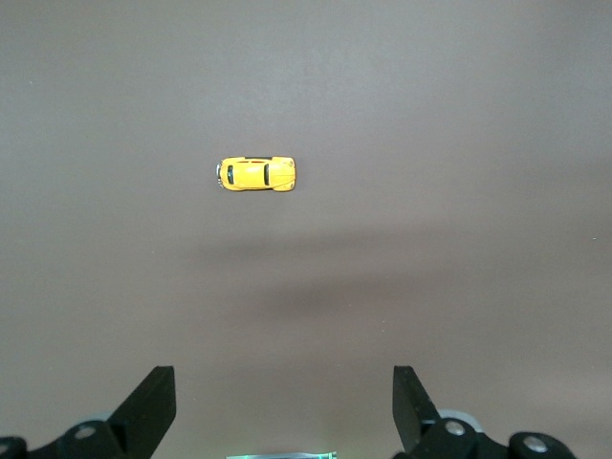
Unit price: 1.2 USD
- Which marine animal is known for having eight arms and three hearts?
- The octopus
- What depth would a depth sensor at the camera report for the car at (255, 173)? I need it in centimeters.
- ~50.2 cm
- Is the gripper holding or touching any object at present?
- The gripper does not appear to be holding anything, as its fingers are open and the space between them is empty.
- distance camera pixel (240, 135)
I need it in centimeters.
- ~52.2 cm
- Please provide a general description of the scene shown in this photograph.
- The photograph shows a plain greyish-brown surface viewed from above, with a small yellow toy car resting on it. Two black gripper fingers extend into view from the lower left and lower right. A thin, pale green-edged object is partly visible at the bottom edge.
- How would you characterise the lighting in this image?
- The lighting is soft and rather dim, with faint reflections and diffuse shadows on the surface.
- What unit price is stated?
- The stated unit price is 1.2 USD.
